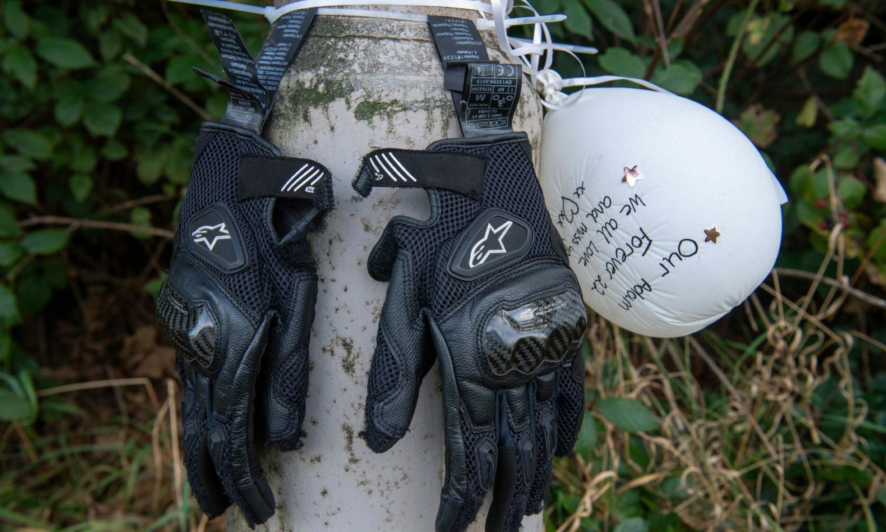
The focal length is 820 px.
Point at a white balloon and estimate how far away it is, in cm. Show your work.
Position in the image: (658, 208)
Endpoints: (575, 104), (736, 304)
Apparent span = sqrt((736 - 575)**2 + (304 - 104)**2) = 257 px
Actual span ~ 15.6 cm
Distance from the camera = focal length * actual span / apparent span = 820 * 15.6 / 257 = 49.8 cm
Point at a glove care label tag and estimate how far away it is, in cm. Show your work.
Position in the image: (252, 72)
Endpoints: (228, 124), (286, 13)
Apparent span = sqrt((286 - 228)**2 + (124 - 13)**2) = 125 px
Actual span ~ 7.0 cm
Distance from the camera = focal length * actual span / apparent span = 820 * 7.0 / 125 = 45.9 cm
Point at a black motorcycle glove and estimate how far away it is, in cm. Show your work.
Position in the image: (242, 310)
Endpoints: (249, 523), (252, 133)
Apparent span = sqrt((252 - 249)**2 + (523 - 133)**2) = 390 px
Actual span ~ 21.2 cm
Distance from the camera = focal length * actual span / apparent span = 820 * 21.2 / 390 = 44.6 cm
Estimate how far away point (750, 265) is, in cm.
49.1
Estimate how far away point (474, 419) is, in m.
0.433
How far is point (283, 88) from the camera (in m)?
0.457
